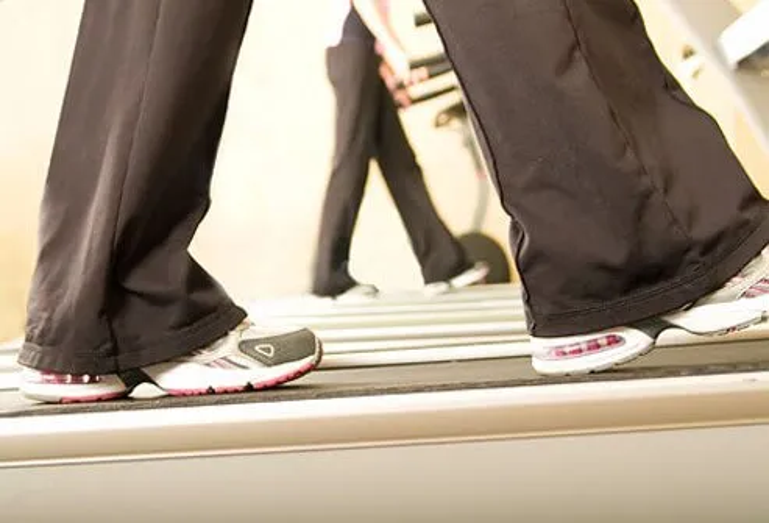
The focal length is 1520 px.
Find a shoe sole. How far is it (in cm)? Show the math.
Position in the image: (206, 391)
Opposite edges: (25, 397), (318, 362)
Span in pixels = sqrt((318 - 25)^2 + (397 - 362)^2) = 295 px
Physical span: about 26.3 cm
Distance = focal length * physical span / span in pixels = 1520 * 26.3 / 295 = 135.5 cm
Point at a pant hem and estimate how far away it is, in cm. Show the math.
Position in the image: (138, 353)
Opposite edges: (21, 364), (244, 319)
Span in pixels = sqrt((244 - 21)^2 + (364 - 319)^2) = 227 px
Physical span: about 19.7 cm
Distance = focal length * physical span / span in pixels = 1520 * 19.7 / 227 = 131.9 cm
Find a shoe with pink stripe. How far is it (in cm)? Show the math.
Position in the image: (194, 370)
Opposite edges: (22, 392), (322, 348)
Span in pixels = sqrt((322 - 22)^2 + (392 - 348)^2) = 303 px
Physical span: about 26.4 cm
Distance = focal length * physical span / span in pixels = 1520 * 26.4 / 303 = 132.4 cm
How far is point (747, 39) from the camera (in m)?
1.210
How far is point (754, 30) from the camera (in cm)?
120.5
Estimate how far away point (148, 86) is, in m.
1.290
